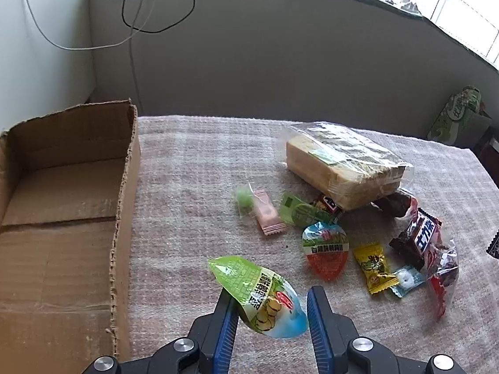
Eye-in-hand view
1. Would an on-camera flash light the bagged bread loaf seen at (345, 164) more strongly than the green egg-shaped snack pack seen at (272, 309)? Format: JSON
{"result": "no"}
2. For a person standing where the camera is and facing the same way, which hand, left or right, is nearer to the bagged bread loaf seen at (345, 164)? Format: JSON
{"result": "right"}
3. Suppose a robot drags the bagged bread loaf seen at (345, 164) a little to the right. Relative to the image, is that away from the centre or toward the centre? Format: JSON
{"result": "away from the centre"}
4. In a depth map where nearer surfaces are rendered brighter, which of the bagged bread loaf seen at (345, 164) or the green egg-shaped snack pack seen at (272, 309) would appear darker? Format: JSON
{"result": "the bagged bread loaf"}
